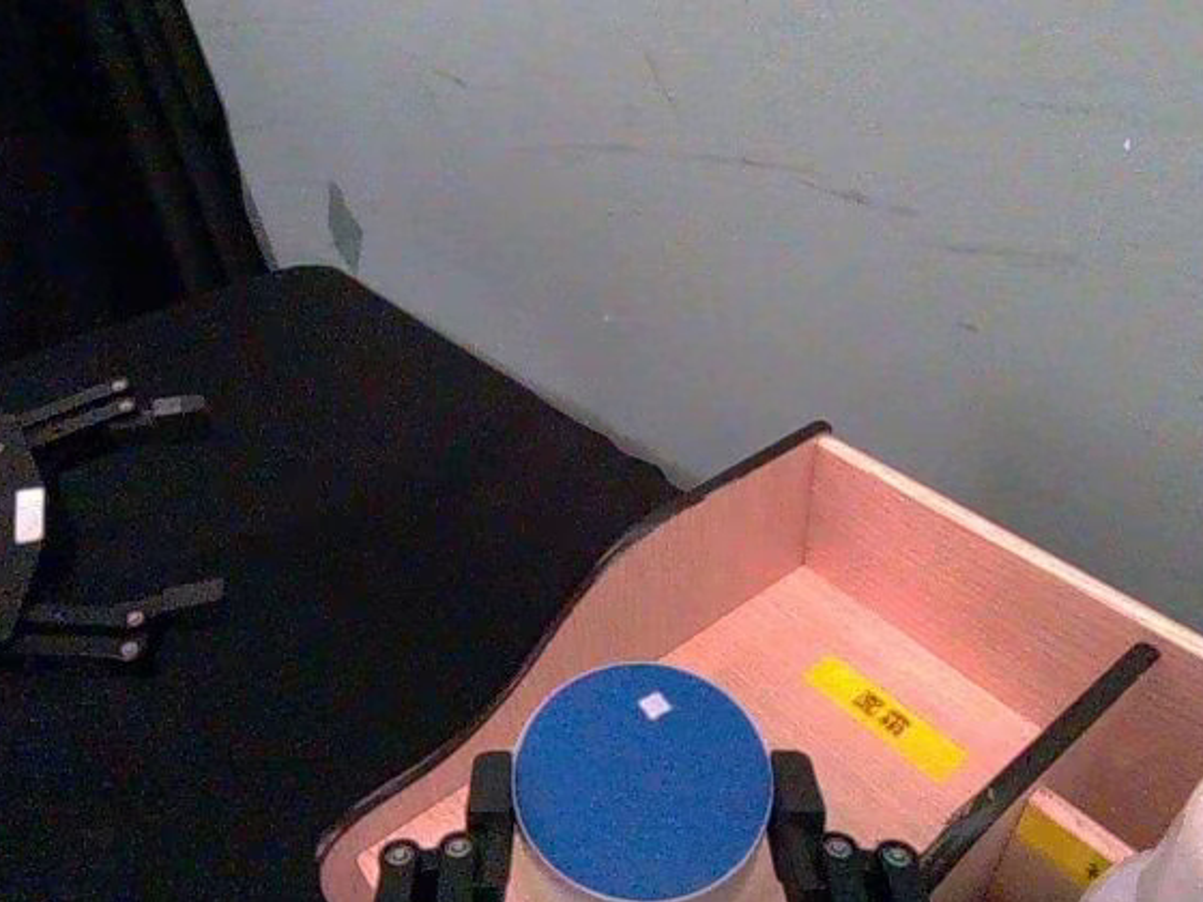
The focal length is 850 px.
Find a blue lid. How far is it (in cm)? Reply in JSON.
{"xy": [639, 763], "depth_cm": 15.3}
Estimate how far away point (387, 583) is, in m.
0.433
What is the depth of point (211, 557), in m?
0.461
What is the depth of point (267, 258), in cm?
90.8
